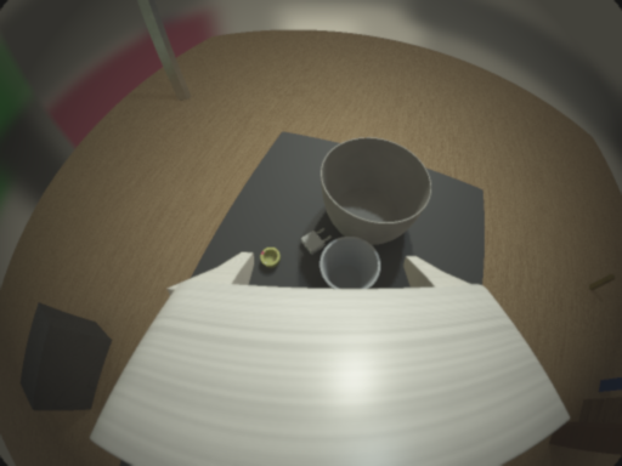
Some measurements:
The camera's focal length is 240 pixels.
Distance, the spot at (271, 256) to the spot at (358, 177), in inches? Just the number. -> 9
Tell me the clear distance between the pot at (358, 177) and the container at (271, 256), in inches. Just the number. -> 4
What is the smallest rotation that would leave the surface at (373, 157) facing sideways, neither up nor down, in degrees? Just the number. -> 6
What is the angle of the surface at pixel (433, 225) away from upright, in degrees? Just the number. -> 90
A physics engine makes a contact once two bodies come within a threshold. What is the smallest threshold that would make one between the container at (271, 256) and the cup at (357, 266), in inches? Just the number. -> 3
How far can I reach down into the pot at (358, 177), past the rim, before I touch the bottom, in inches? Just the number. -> 4
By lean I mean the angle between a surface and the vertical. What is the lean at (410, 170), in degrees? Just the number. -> 4
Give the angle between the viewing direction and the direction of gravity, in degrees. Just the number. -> 28
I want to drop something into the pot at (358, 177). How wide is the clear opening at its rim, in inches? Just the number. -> 7
